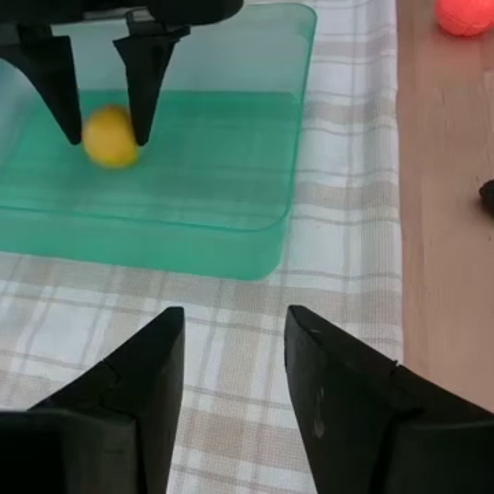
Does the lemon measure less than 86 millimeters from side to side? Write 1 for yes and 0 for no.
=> 1
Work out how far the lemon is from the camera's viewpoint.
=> 298 millimeters
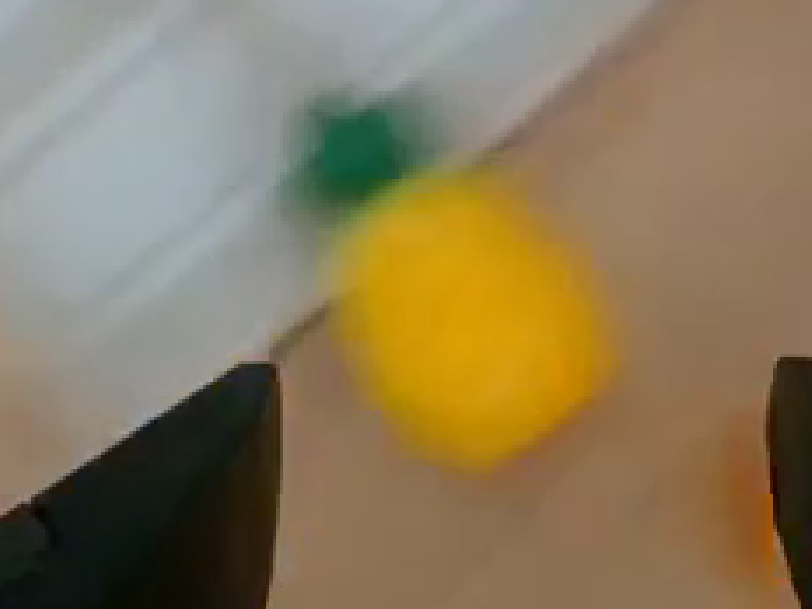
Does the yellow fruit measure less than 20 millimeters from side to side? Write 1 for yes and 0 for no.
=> 0
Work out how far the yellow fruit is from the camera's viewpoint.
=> 198 millimeters
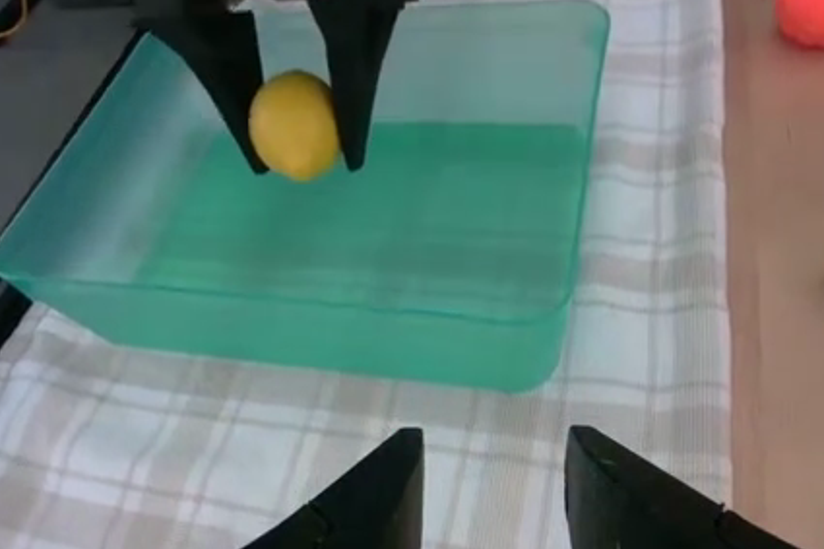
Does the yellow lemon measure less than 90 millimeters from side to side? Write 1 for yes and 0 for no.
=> 1
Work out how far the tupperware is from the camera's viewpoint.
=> 339 millimeters
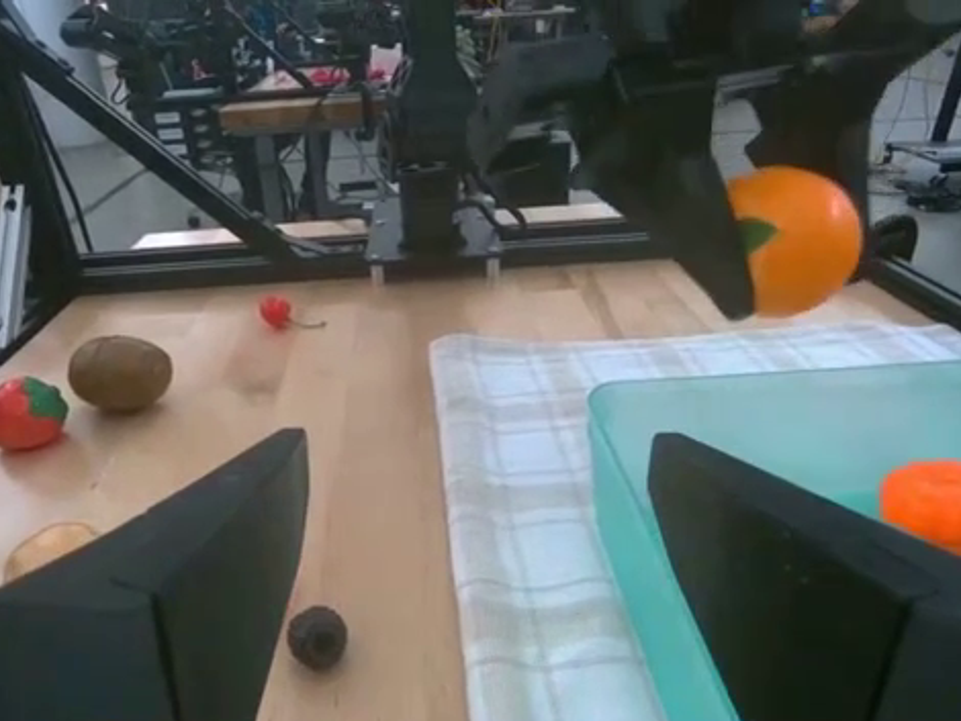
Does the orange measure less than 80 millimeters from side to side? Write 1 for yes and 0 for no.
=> 1
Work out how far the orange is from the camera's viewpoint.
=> 214 millimeters
